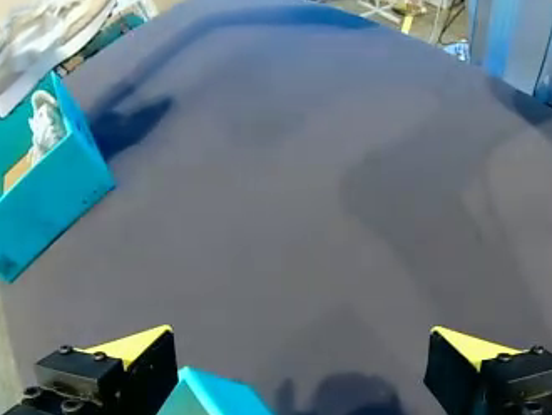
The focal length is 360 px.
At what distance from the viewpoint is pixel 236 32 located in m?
0.80

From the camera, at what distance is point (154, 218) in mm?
523

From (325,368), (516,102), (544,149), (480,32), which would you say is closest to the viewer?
(325,368)

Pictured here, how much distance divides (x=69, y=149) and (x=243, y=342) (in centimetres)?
38.7

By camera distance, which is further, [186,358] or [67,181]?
[67,181]

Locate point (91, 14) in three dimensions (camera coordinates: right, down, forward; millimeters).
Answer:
(-283, -284, 420)

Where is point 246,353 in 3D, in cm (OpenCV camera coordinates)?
(-3.6, 16.8, 38.2)

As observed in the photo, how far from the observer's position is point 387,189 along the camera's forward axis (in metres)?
0.46

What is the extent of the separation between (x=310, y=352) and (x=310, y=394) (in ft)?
0.16

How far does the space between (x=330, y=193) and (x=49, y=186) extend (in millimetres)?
445

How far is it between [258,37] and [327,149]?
0.41 metres

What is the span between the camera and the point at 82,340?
432 millimetres

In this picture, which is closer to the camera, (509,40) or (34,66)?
(34,66)

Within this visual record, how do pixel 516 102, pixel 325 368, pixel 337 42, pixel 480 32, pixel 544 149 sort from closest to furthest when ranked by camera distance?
pixel 325 368, pixel 544 149, pixel 516 102, pixel 337 42, pixel 480 32

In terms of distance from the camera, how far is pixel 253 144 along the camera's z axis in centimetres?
55.9

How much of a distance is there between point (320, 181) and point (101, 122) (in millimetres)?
535

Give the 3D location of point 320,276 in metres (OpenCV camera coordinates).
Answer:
(0.052, 0.083, 0.414)

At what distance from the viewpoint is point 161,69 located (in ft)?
2.56

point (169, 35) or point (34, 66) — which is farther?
point (169, 35)

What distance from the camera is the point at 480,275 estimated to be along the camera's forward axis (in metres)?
0.36

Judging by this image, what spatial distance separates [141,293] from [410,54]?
0.63m

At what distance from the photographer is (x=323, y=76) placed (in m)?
0.62

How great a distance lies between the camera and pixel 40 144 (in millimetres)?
574
